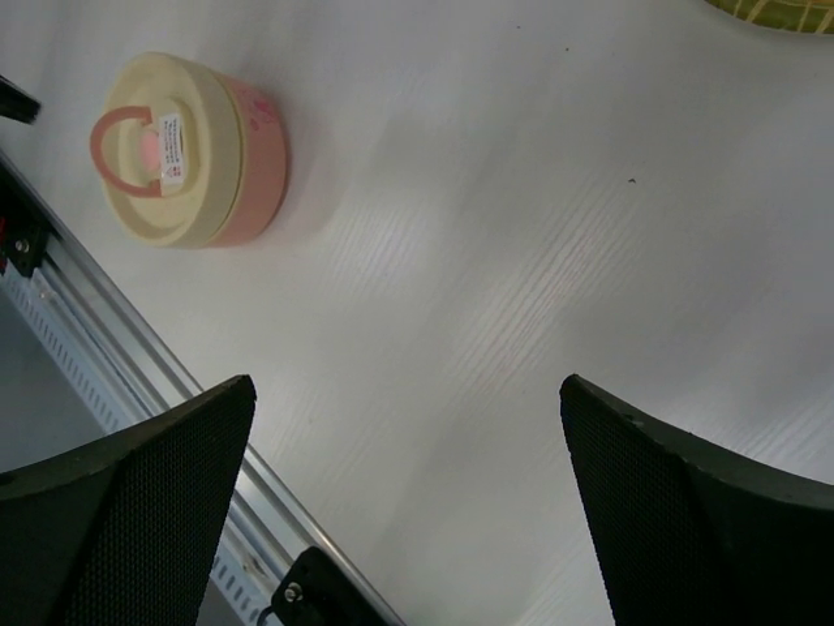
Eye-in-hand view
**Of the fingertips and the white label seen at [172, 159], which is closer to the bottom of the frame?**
The fingertips are closer to the bottom edge than the white label seen at [172, 159].

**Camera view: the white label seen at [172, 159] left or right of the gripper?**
Left.

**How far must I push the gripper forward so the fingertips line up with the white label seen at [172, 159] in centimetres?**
18.4 cm in the pointing direction.

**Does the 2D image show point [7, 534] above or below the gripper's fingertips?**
Point [7, 534] appears below the gripper's fingertips in the 2D image.

